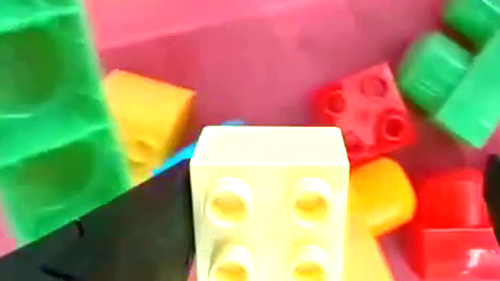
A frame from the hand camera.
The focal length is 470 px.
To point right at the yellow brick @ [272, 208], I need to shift 19 millimeters to the left and 2 millimeters down.
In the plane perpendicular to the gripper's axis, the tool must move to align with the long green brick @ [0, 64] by 86 millimeters to the left and 25 millimeters up.
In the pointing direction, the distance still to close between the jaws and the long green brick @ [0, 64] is 13 millimeters.
